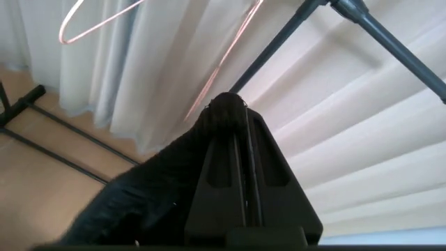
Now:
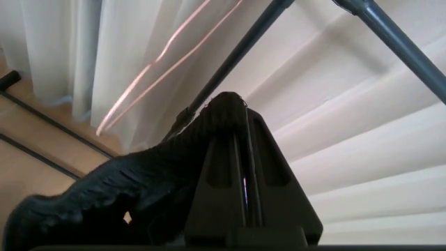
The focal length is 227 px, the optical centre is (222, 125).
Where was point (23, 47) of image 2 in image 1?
[51, 62]
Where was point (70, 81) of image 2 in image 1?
[93, 91]
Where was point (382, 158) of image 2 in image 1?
[382, 142]
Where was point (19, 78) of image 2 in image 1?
[44, 91]
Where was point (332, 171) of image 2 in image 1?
[338, 158]
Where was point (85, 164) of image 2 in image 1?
[108, 167]
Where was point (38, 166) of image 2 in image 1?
[66, 171]
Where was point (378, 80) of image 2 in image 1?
[373, 73]
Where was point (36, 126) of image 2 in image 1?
[62, 134]
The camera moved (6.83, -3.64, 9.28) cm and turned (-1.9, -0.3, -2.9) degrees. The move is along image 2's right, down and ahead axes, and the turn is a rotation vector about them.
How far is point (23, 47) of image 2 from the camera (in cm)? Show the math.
Match in image 1: (51, 62)
Lens distortion: small
Corrected for the turn = (51, 62) rotated by (1.9, 0.3, 2.9) degrees = (55, 45)
Shift in x = 55 - 23 = 32 px
Pixels from centre = 55 - 222 = -167 px
Depth = (focal length · move right - pixels from centre · move ahead) / shift = (227 · 6.83 - (-167) · 9.28) / 32 = (1550.41 - (-1549.76)) / 32 = 3100.17 / 32 = 96.9 cm
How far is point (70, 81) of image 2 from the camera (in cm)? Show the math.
Match in image 1: (93, 91)
Lens distortion: small
Corrected for the turn = (93, 91) rotated by (1.9, 0.3, 2.9) degrees = (96, 77)
Shift in x = 96 - 70 = 26 px
Pixels from centre = 96 - 222 = -126 px
Depth = (focal length · move right - pixels from centre · move ahead) / shift = (227 · 6.83 - (-126) · 9.28) / 26 = (1550.41 - (-1169.28)) / 26 = 2719.69 / 26 = 104.6 cm
